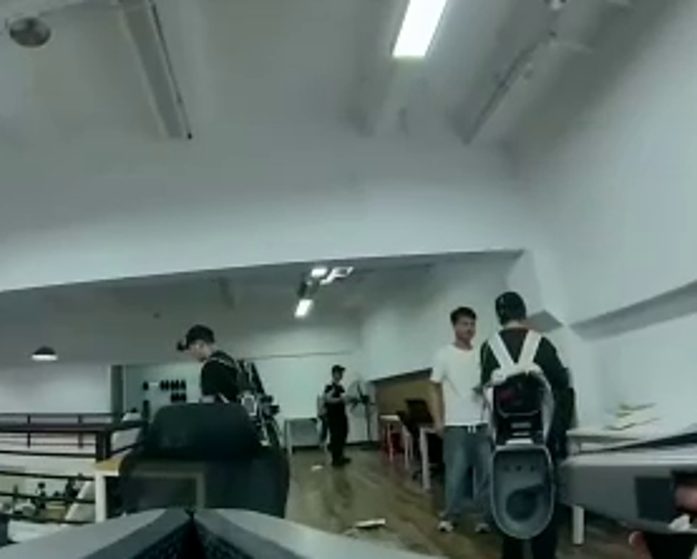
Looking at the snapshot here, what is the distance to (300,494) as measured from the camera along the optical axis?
4067 millimetres

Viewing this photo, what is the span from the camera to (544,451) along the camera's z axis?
1.83 metres

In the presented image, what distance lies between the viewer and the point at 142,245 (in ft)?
8.64

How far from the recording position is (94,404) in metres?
3.72

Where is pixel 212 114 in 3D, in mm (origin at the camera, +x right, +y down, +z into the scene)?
(-1049, -1422, 2969)

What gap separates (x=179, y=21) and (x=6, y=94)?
5.145 feet

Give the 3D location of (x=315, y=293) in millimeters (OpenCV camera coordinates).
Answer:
(-457, 196, 5566)

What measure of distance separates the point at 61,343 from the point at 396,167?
4417mm

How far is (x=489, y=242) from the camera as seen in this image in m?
3.25

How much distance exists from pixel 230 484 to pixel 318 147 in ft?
9.19

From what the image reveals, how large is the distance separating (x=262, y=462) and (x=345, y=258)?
6.698 ft

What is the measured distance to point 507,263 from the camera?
3570 mm

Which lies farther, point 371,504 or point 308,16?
point 371,504

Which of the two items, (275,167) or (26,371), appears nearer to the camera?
(275,167)

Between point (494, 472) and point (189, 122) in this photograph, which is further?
point (189, 122)

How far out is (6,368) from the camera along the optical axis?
3565mm

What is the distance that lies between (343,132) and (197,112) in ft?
4.04

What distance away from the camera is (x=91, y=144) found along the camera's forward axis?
2.79 metres

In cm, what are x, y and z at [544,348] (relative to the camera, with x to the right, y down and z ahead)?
(105.4, 33.8, 206.8)

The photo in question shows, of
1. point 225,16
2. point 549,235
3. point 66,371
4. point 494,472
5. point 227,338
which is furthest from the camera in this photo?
point 227,338

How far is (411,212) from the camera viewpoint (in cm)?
318.5

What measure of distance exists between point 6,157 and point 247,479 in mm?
3734

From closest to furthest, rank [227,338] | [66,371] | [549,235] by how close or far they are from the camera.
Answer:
1. [549,235]
2. [66,371]
3. [227,338]
